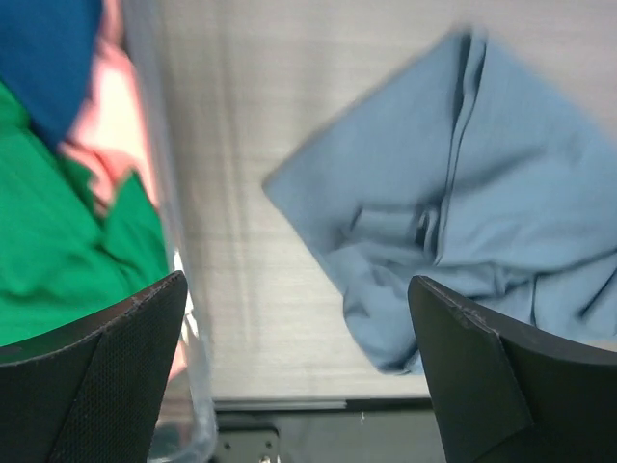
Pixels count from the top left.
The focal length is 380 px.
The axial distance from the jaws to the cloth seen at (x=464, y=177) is 16.7 centimetres.
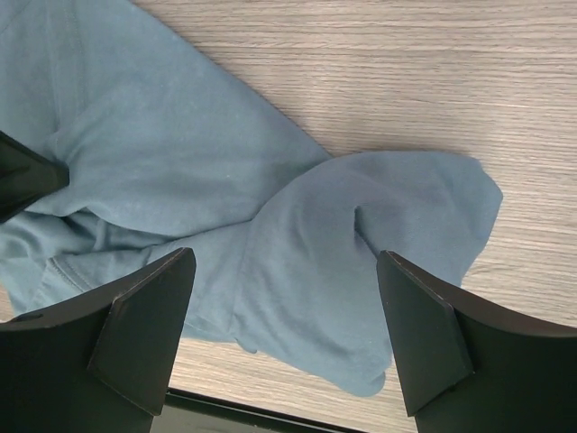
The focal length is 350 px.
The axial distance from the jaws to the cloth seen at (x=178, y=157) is 11.7 centimetres.
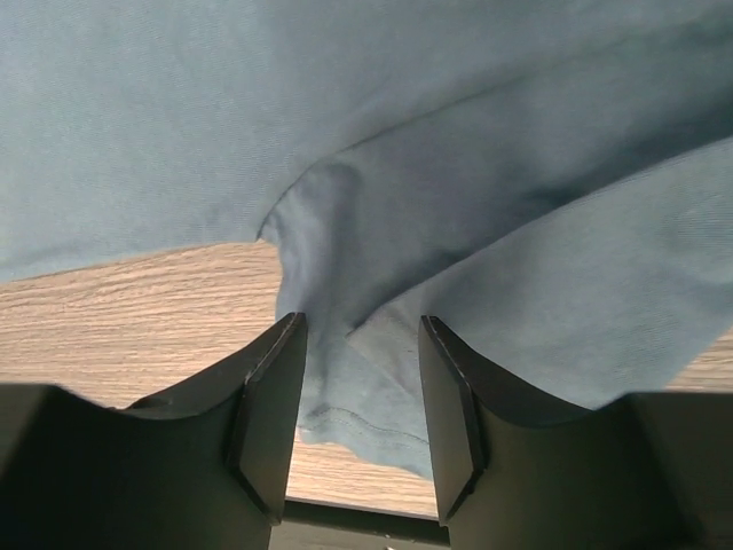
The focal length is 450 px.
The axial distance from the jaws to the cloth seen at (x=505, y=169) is 2.3 centimetres.
